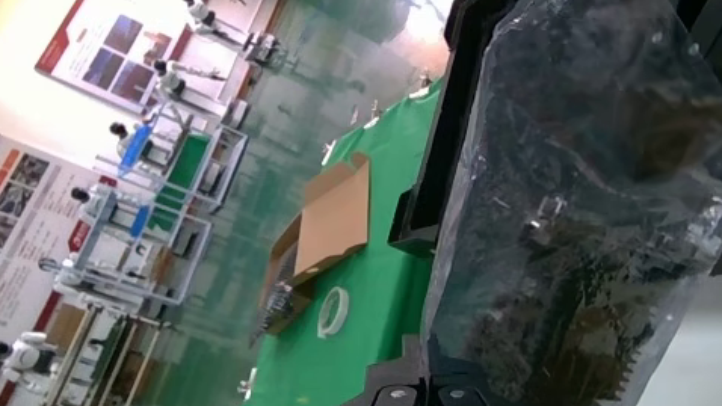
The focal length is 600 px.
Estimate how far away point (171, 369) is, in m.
5.466
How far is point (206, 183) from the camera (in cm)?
680.3
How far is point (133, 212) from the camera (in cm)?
628.8
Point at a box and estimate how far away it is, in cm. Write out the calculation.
Location: (330, 230)
Edge pixels: (270, 333), (367, 157)
Apparent size = √((367 - 270)² + (333 - 157)²) = 201 px
Actual size ≈ 44.1 cm
Distance from the camera = focal length × actual size / apparent size = 600 × 44.1 / 201 = 131.6 cm
